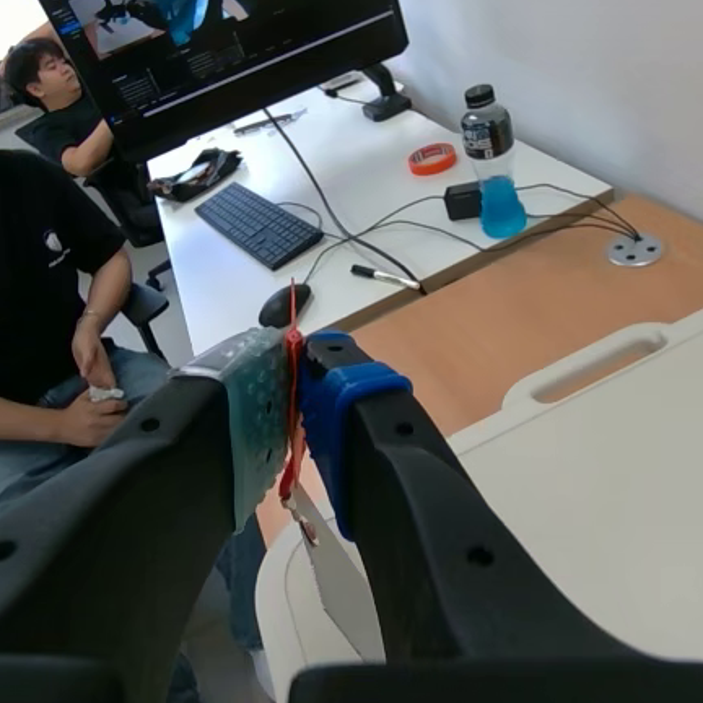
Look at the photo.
**Question:** Given the monitor and the blue solution at column 502, row 205, return the one farther from the camera.
**Answer:** The monitor.

**Question:** Planning a pinch grasp: is the blue solution at column 502, row 205 narrower than the 3 inches finger gap?
**Answer:** Yes.

**Question:** How long is the blue solution at column 502, row 205 in reality?
**Answer:** About 3.6 inches.

**Question:** How far is the keyboard from where the picture was taken?
**Answer:** About 46.5 inches.

**Question:** Please give distance of the blue solution at column 502, row 205 from the keyboard at column 270, row 233.
**Answer:** About 17.3 inches.

